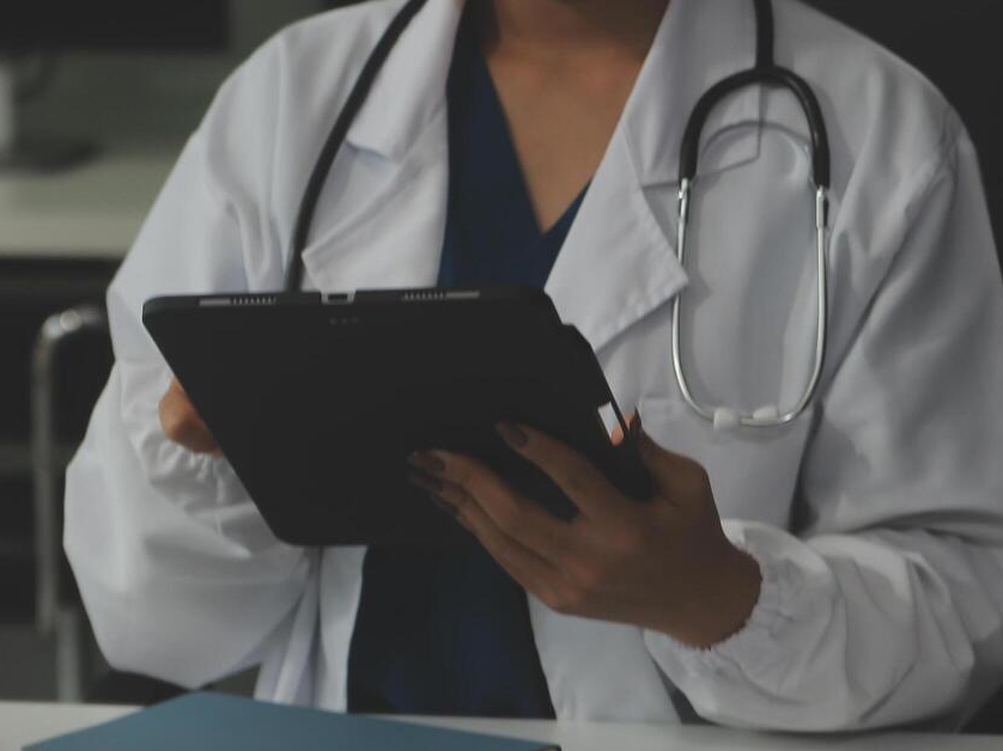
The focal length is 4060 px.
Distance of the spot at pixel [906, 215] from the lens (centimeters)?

218.1 cm.

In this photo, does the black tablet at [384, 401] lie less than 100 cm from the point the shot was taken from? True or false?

False.

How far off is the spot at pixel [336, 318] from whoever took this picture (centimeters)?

190.3 cm.

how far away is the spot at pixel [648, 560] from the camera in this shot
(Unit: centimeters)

197.9 cm.

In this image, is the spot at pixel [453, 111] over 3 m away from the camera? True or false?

False.

